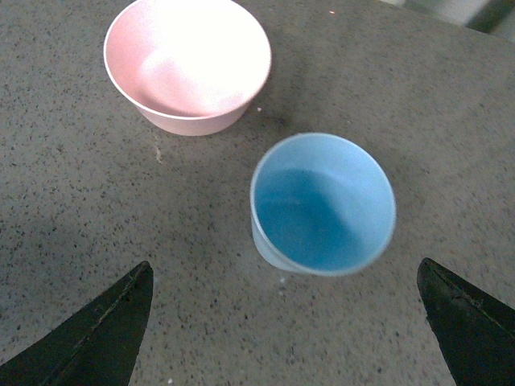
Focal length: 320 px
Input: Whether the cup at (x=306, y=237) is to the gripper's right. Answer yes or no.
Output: yes
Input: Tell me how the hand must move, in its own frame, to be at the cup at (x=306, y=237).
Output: 2.7 cm right / 7.1 cm down / 10.9 cm forward
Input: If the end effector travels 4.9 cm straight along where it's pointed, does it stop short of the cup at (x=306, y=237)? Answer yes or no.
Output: yes
